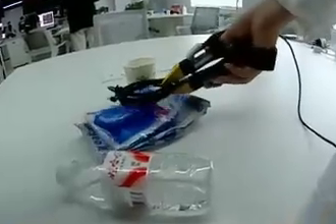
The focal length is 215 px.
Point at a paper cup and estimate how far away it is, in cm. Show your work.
Position in the image: (140, 66)
Opposite edges: (124, 72), (155, 65)
Span in the image = √((155 - 124)² + (72 - 65)²) = 32 px
Physical span ≈ 6.2 cm
Depth = focal length · physical span / span in the image = 215 · 6.2 / 32 = 41.7 cm
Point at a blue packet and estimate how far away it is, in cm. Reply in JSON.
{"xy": [140, 122], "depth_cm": 32.5}
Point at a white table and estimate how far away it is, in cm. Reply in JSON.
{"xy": [13, 151], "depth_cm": 32.4}
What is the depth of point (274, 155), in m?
0.285
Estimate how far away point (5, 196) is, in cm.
23.8
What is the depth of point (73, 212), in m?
0.223
